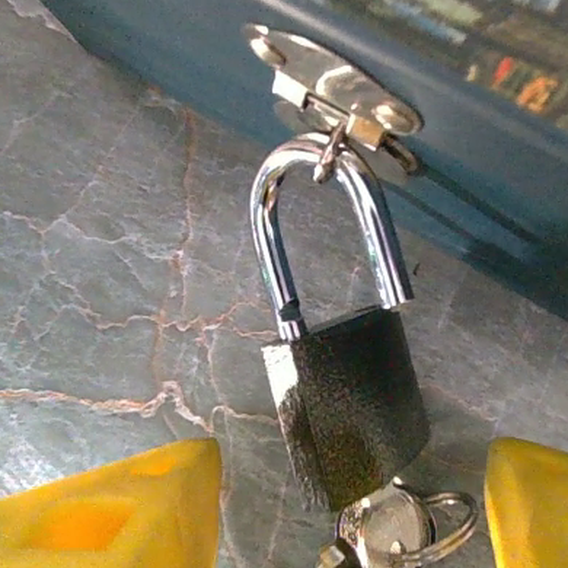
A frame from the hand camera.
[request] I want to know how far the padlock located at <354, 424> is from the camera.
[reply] 9.4 centimeters
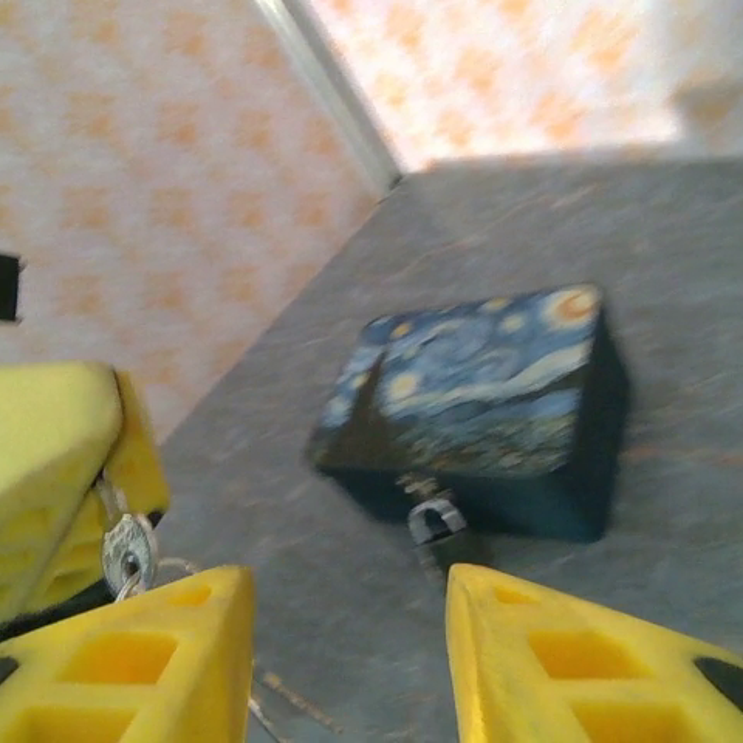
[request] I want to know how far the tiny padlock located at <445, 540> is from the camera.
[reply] 34.4 centimeters
